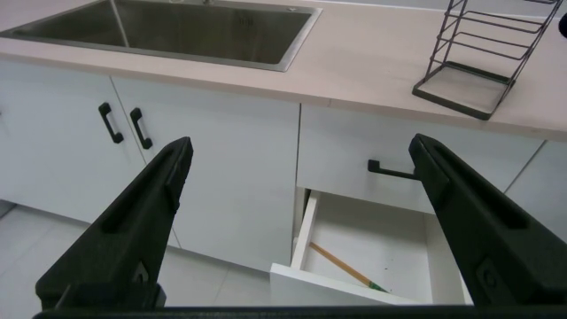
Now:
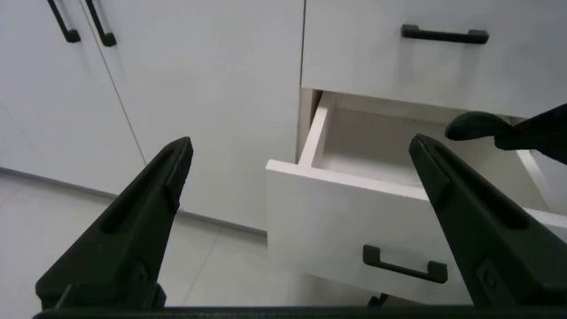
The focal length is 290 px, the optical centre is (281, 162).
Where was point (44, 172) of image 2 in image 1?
[79, 216]
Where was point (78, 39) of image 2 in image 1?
[122, 139]
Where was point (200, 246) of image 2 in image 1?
[212, 280]
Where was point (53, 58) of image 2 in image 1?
[99, 147]
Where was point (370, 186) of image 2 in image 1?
[340, 288]
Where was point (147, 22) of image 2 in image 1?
[178, 136]
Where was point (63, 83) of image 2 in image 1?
[105, 163]
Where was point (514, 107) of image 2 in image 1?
hidden
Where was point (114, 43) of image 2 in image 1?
[151, 145]
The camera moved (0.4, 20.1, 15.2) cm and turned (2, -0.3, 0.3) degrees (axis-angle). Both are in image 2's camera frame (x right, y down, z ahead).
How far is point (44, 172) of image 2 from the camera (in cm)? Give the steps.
Match in image 1: (79, 216)
Lens distortion: small
With the camera's turn undone = (79, 216) rotated by (-2, 0.3, -0.3) degrees = (80, 227)
Disparity in y = 227 - 172 = 55 px
Pixels from centre = 227 - 162 = 65 px
Depth = (focal length * move down - pixels from centre * move ahead) / disparity = (290 * 20.1 - 65 * 15.2) / 55 = (5829 - 988) / 55 = 4841 / 55 = 88.0 cm
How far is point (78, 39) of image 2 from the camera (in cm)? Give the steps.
Match in image 1: (122, 139)
Lens distortion: small
With the camera's turn undone = (122, 139) rotated by (-2, 0.3, -0.3) degrees = (124, 150)
Disparity in y = 150 - 39 = 111 px
Pixels from centre = 150 - 162 = -12 px
Depth = (focal length * move down - pixels from centre * move ahead) / disparity = (290 * 20.1 - (-12) * 15.2) / 111 = (5829 - (-182.4)) / 111 = 6011.4 / 111 = 54.2 cm
